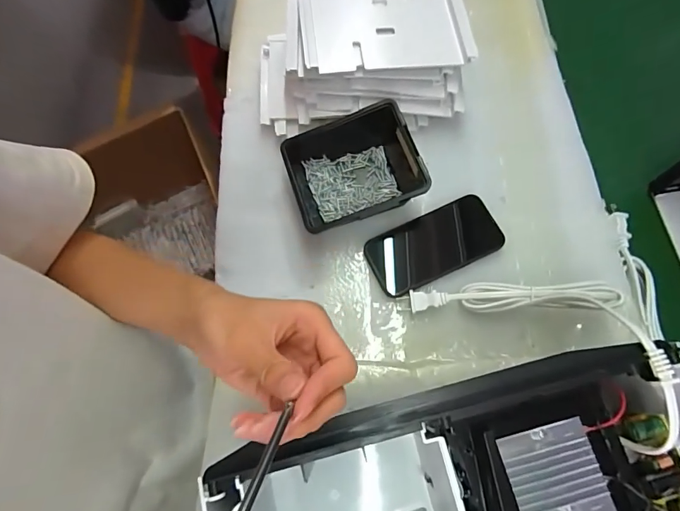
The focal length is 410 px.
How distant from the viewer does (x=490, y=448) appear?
11.32 inches

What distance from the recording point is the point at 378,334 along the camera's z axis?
44.1cm

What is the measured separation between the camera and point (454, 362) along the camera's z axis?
421 mm

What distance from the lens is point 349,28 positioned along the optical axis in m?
0.470

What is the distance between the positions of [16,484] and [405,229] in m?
0.435

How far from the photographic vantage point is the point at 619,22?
55.66 inches

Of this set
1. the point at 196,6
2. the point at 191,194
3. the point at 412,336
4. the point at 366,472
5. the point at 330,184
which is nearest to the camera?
the point at 366,472

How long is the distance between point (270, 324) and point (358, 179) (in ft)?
0.926

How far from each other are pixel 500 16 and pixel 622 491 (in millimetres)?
598

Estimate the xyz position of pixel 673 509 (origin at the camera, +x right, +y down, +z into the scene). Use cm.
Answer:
(25.6, 19.5, 31.6)

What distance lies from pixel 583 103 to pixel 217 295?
1907 mm

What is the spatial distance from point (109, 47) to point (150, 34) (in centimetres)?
20.2

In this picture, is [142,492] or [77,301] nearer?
[77,301]

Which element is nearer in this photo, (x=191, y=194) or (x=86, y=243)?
(x=86, y=243)

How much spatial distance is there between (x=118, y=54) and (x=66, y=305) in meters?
1.626

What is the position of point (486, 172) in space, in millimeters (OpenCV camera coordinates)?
(182, -103, 509)

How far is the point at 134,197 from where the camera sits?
4.061 feet

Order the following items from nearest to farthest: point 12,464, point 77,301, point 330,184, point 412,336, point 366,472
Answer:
1. point 12,464
2. point 77,301
3. point 366,472
4. point 412,336
5. point 330,184

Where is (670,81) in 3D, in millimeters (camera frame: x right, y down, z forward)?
(1192, -627, 1479)

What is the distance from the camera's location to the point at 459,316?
442 millimetres

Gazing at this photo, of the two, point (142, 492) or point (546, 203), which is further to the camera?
point (546, 203)

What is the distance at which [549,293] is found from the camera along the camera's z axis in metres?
0.403

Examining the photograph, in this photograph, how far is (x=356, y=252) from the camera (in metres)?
0.468
